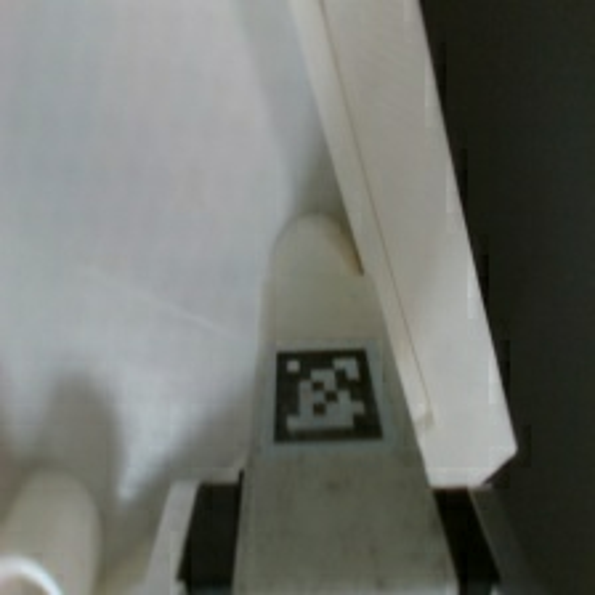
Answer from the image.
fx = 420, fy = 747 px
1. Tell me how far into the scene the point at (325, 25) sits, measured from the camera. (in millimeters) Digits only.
99
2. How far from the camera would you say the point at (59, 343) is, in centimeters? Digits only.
14.5
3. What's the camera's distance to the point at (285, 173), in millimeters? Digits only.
133
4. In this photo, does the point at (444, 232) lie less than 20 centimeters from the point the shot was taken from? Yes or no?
Yes
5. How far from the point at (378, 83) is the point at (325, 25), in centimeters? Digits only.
1.5
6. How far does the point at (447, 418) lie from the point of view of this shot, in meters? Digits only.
0.125
